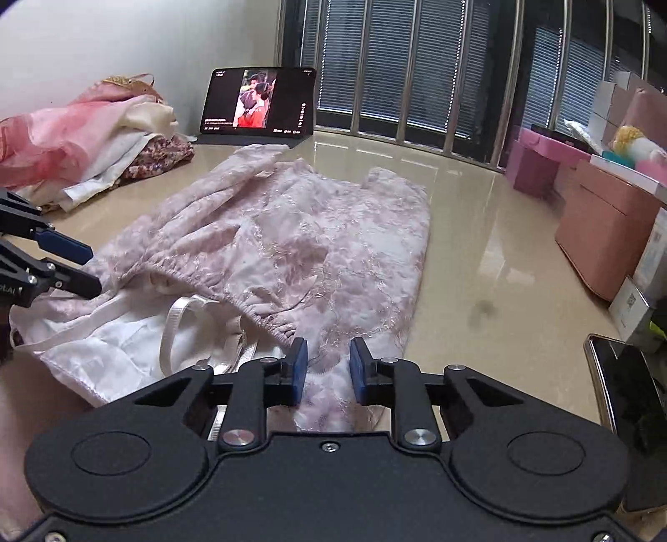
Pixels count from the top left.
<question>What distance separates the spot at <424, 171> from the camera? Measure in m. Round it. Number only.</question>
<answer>0.56</answer>
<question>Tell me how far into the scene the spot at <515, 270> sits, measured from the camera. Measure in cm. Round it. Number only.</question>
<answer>28</answer>
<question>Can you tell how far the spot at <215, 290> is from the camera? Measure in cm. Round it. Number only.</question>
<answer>16</answer>
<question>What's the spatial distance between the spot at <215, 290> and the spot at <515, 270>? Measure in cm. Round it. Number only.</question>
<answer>29</answer>
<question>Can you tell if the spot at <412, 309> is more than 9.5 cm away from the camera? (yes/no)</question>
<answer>Yes</answer>
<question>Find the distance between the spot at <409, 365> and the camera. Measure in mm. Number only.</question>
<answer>93</answer>
